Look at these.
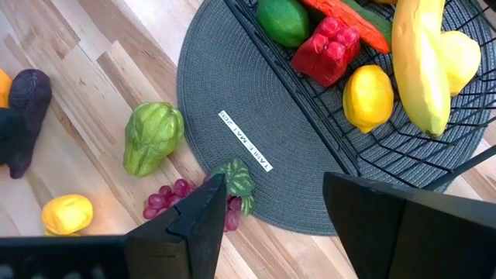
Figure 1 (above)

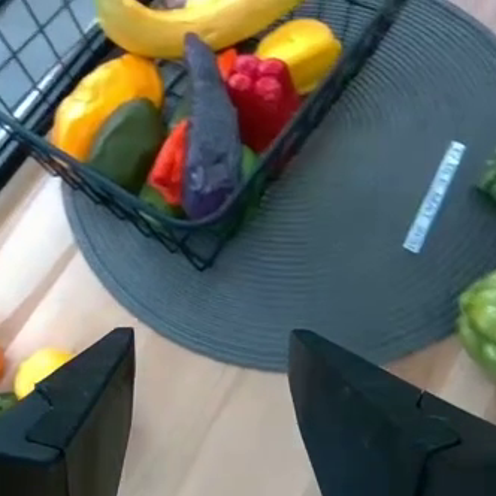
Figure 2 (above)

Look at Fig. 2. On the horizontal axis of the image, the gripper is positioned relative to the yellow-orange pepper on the right.
